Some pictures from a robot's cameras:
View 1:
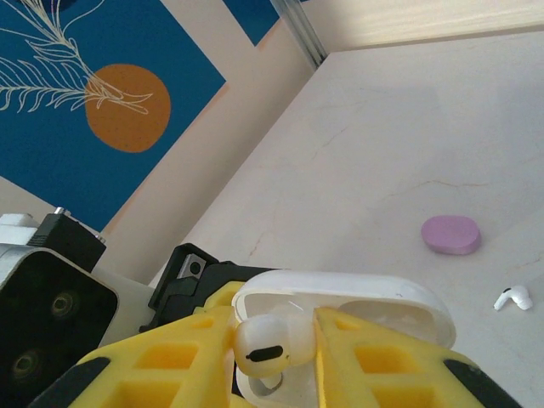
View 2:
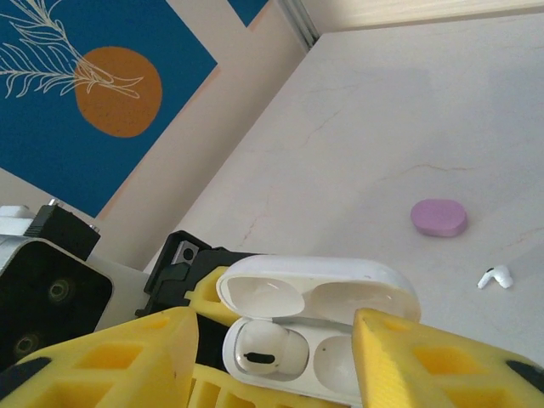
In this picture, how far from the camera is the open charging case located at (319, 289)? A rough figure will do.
9 centimetres
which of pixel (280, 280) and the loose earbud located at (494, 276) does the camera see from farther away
The loose earbud located at (494, 276)
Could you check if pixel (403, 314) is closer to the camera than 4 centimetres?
Nope
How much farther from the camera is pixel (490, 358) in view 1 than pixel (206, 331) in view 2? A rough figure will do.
17 centimetres
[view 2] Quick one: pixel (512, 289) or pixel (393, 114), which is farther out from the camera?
Pixel (393, 114)
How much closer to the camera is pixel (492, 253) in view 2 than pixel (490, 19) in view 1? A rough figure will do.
18 centimetres
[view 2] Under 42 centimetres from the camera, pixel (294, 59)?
Nope
